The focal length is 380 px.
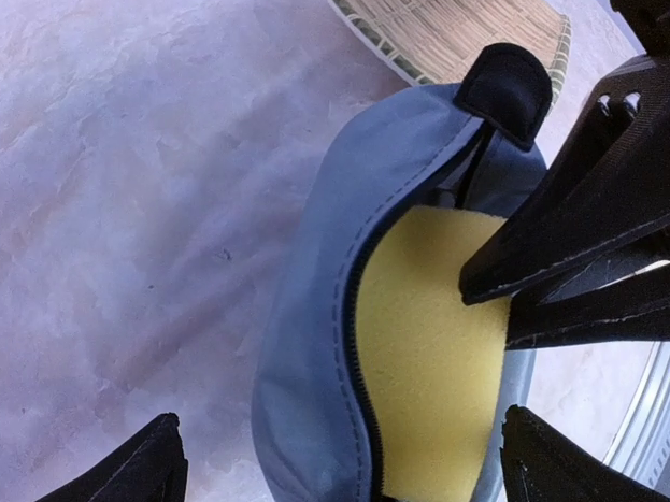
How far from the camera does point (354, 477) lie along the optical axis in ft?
0.246

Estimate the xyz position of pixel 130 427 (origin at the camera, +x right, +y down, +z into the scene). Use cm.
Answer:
(-9.0, 7.7, 13.8)

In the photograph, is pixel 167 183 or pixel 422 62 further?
pixel 422 62

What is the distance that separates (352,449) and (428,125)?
0.087 m

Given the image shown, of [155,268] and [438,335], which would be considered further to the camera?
[155,268]

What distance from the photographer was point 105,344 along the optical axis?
14.1cm

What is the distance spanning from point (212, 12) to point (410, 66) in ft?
0.385

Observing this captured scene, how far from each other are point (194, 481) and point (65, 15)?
26.1 cm

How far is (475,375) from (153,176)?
0.502 ft

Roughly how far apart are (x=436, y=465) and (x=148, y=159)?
0.166 meters

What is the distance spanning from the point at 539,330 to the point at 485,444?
0.108 ft

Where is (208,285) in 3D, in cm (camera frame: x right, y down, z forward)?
(-5.5, 1.5, 15.9)

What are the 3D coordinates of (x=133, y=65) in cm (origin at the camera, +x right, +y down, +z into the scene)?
(-10.5, -9.7, 16.3)

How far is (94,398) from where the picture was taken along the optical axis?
0.443 feet

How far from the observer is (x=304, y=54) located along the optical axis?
0.192 m

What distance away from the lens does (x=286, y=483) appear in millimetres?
85

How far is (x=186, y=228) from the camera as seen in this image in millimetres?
160

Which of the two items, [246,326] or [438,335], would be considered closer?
[438,335]

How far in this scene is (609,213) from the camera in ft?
0.196

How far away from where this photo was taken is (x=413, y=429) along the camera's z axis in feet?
0.277

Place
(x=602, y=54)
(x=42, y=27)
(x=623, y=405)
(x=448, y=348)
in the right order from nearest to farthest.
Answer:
1. (x=448, y=348)
2. (x=42, y=27)
3. (x=623, y=405)
4. (x=602, y=54)

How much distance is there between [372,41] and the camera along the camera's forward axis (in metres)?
0.166

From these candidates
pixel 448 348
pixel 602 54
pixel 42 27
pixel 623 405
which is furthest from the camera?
pixel 602 54
